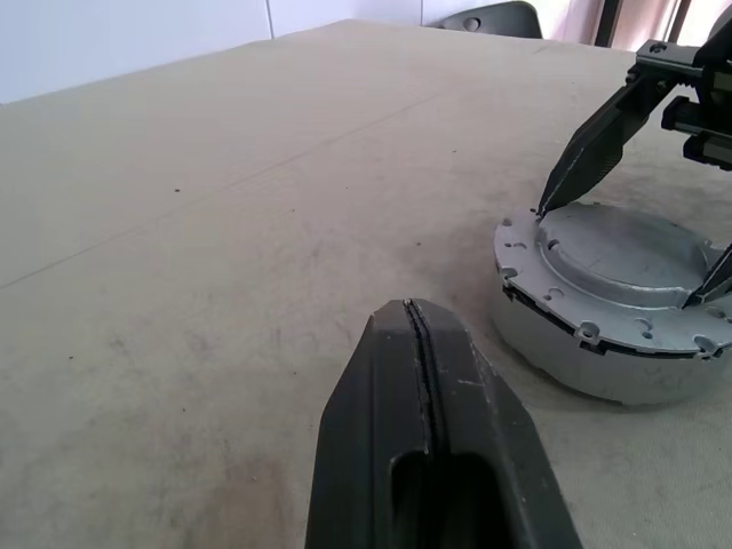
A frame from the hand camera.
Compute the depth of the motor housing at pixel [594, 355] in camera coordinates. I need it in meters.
0.148 m.
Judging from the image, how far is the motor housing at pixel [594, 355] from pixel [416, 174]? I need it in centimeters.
19.3 cm.
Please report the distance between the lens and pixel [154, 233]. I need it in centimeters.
26.6 cm.
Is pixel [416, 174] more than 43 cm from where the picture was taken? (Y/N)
N.
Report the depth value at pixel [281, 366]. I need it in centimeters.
18.5 cm.
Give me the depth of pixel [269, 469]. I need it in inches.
5.9 in.
